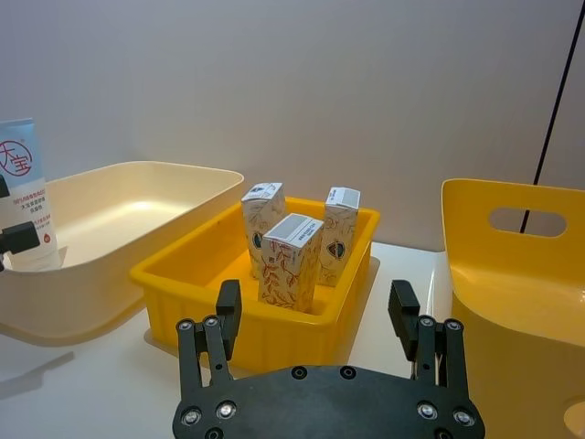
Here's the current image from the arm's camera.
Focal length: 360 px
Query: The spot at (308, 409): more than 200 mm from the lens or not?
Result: No.
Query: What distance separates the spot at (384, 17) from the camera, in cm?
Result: 42.8 cm.
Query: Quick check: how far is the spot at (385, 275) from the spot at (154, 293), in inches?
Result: 10.8 in.
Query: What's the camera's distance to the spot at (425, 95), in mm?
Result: 442 mm.
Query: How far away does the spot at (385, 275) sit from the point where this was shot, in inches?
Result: 17.6 in.
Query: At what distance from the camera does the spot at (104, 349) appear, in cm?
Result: 31.4 cm.
